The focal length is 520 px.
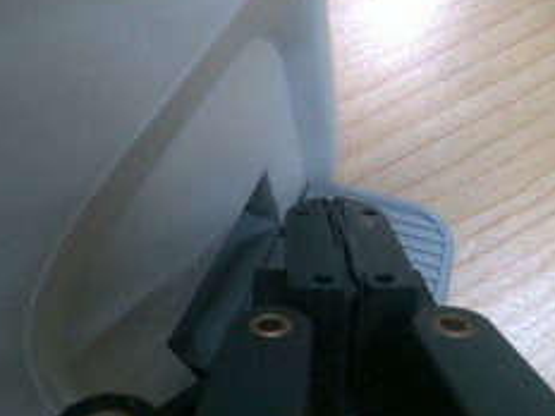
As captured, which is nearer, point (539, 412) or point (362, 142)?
point (539, 412)

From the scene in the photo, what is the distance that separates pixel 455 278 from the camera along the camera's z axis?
0.394 ft

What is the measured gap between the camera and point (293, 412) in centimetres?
5.4

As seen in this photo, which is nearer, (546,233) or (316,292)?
(316,292)

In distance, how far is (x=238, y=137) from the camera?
94 millimetres

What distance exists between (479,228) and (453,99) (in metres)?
0.047

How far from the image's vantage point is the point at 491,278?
120 mm

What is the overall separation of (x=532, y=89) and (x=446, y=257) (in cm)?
7.4

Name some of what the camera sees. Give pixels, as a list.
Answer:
- white bin (10, 168)

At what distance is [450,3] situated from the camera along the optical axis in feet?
0.603

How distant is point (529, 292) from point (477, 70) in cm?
7.7

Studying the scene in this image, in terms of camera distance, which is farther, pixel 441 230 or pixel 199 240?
pixel 441 230

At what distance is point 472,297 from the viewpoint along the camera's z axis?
4.62 inches

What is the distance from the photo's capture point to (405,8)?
18.7 cm

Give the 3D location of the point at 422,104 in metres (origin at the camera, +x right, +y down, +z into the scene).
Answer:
(0.044, -0.031, 0.157)

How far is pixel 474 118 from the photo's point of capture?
0.150 meters

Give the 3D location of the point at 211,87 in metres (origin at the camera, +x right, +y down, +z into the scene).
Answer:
(-0.010, -0.019, 0.081)

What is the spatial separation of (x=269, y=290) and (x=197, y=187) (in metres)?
0.022
